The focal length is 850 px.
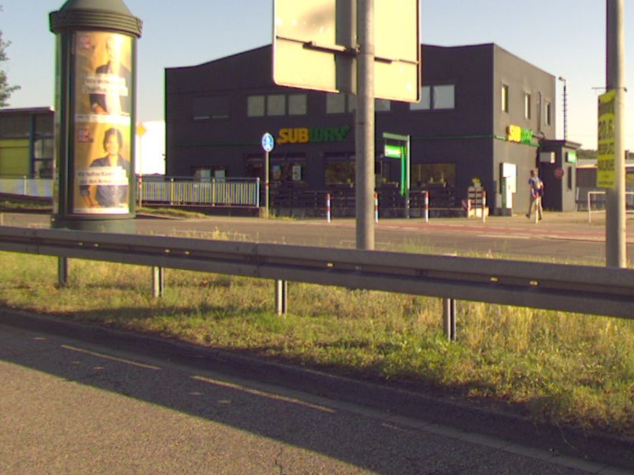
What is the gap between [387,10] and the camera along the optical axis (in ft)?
35.0

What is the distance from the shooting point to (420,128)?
37605mm

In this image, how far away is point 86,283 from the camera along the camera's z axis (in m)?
11.5

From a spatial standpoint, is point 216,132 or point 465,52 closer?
point 465,52

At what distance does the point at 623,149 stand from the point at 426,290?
2.95m

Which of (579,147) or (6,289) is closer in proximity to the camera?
(6,289)

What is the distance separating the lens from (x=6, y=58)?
38289mm

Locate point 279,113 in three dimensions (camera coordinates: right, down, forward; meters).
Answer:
(-1.74, -5.86, 41.58)

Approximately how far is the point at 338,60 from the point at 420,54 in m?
1.50

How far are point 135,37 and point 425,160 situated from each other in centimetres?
2157

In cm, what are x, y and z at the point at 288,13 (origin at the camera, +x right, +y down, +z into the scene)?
(-31, -246, 959)

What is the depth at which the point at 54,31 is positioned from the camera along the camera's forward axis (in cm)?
1696

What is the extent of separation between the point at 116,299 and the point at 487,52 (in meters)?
29.5

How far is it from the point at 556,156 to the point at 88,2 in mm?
30230

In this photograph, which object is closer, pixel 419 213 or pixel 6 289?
pixel 6 289

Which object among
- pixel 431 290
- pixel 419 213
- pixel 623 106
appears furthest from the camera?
pixel 419 213

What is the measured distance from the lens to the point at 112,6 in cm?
1697

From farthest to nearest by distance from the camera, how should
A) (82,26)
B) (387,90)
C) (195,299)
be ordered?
1. (82,26)
2. (387,90)
3. (195,299)

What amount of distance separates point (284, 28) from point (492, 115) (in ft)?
90.4

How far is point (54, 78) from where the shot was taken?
17123 mm

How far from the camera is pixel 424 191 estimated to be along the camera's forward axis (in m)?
34.3

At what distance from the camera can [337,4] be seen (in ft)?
33.2

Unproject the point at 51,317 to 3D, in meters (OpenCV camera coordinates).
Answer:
(-2.54, 0.73, 8.88)
